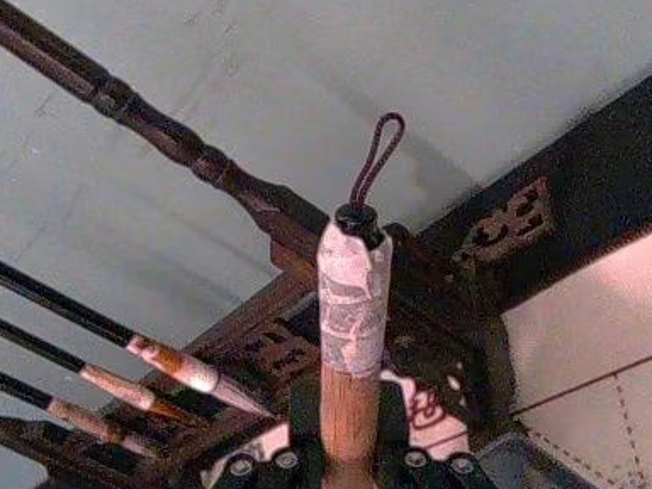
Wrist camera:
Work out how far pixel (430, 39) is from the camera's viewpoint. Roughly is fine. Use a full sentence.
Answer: In this image, the depth of pixel (430, 39) is roughly 33 centimetres.
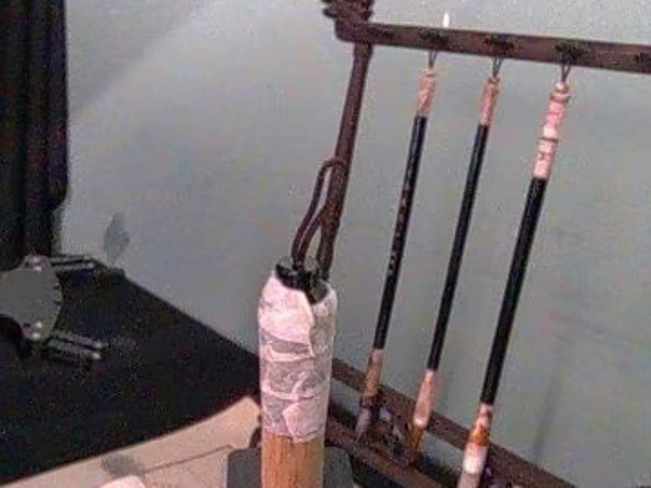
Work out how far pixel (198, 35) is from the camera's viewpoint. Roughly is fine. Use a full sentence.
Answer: In this image, the depth of pixel (198, 35) is roughly 81 centimetres.
